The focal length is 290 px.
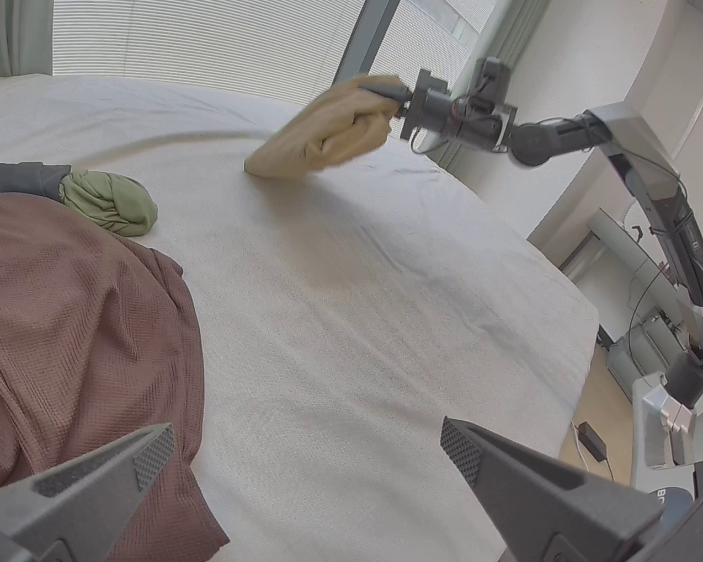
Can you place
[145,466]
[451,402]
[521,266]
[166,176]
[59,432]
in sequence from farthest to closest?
[521,266], [166,176], [451,402], [59,432], [145,466]

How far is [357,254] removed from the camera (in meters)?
0.448

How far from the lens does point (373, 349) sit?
0.326 m

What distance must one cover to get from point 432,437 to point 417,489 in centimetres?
5.9

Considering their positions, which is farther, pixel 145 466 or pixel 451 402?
pixel 451 402

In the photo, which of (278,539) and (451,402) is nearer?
(278,539)

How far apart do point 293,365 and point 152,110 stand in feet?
2.350

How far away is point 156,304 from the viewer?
211 millimetres

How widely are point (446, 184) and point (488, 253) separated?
524 millimetres

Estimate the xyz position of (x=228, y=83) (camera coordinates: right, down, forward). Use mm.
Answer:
(-525, -904, 1050)

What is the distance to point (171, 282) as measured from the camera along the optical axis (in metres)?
0.241

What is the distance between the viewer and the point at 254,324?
273 mm

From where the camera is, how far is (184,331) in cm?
22.2

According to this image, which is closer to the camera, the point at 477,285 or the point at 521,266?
the point at 477,285

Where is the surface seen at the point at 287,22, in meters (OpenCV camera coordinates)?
(-0.239, -1.173, 0.994)

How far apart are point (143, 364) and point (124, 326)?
3.3 cm

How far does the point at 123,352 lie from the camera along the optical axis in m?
0.170

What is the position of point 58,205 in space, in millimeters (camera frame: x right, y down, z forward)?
(-293, -80, 191)

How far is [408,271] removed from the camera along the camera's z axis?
1.596ft

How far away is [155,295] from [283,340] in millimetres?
131

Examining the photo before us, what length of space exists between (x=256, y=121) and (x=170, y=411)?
0.809 metres

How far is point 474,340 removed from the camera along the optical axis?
43.4 cm

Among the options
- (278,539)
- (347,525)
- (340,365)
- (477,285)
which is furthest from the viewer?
(477,285)
